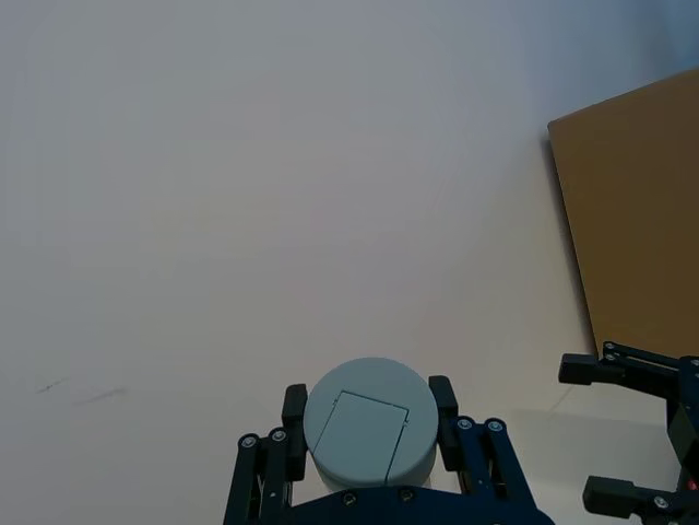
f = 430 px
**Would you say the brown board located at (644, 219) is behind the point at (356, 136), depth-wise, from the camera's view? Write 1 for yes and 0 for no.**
1

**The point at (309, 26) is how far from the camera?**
about 529mm

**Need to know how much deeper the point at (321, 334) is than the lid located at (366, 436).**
about 321mm

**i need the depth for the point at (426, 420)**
about 170mm

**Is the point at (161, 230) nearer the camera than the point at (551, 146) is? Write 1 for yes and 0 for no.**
1

